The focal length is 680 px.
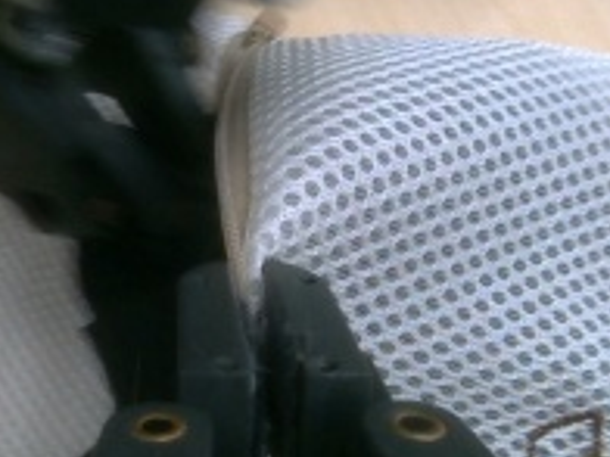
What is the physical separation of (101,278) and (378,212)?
6.1cm

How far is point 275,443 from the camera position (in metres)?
0.08

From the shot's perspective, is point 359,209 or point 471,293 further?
point 471,293

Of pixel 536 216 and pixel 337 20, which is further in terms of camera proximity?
pixel 337 20

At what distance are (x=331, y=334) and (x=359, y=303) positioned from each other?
58 millimetres

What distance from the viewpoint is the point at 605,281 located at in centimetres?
17.6

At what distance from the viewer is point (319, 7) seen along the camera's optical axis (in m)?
0.30

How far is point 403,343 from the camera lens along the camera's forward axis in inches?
5.87

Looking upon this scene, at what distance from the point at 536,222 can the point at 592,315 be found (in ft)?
0.10

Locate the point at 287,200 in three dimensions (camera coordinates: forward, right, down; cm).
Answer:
(12.0, -0.3, -0.5)

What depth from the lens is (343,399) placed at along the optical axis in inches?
3.03

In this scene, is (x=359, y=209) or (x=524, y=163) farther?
(x=524, y=163)

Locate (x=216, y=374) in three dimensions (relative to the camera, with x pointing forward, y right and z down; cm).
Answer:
(7.5, -1.0, 1.7)

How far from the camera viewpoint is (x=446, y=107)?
145 millimetres

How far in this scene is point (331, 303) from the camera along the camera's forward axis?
0.308ft

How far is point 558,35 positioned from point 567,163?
0.715ft

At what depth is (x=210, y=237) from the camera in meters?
0.14

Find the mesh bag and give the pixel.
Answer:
(533,225)
